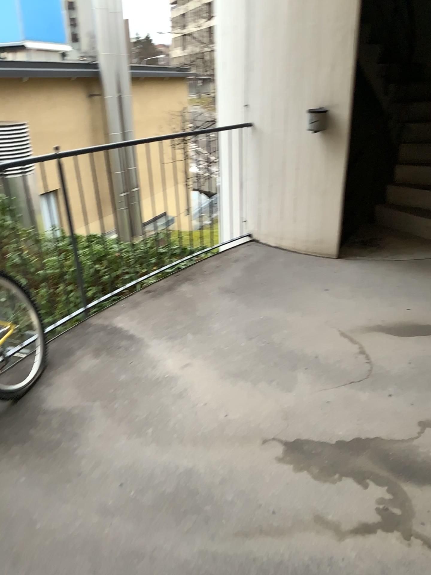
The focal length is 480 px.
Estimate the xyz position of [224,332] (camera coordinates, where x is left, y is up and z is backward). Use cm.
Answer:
(-6, -30, -283)

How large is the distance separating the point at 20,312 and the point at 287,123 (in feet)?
8.03

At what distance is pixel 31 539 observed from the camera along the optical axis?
1.57 meters

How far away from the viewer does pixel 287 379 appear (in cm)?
238

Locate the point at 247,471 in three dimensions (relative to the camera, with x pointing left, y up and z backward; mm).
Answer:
(-124, -728, -1821)

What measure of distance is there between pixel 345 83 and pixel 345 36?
30cm

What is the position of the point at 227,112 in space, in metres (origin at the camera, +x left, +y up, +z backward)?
(-0.11, 1.51, -4.27)

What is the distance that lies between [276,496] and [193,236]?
8.35 feet

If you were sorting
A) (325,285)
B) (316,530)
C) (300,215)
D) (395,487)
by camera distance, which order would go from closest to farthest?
1. (316,530)
2. (395,487)
3. (325,285)
4. (300,215)

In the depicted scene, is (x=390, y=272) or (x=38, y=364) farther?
(x=390, y=272)

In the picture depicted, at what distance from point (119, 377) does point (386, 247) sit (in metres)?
2.82

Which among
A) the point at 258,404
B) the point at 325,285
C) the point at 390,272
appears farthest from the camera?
the point at 390,272

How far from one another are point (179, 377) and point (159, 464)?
0.60 m

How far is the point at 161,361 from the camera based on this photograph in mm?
2549

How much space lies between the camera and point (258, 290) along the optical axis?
340 cm

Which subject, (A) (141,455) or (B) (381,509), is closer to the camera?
(B) (381,509)

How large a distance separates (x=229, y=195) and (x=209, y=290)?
1316 mm

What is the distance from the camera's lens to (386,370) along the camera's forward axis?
7.98ft

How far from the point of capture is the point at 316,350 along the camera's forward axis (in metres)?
2.64

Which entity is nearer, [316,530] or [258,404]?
[316,530]

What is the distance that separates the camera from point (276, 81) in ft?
12.1

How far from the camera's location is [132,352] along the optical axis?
2.64 m

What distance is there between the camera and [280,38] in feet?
11.7
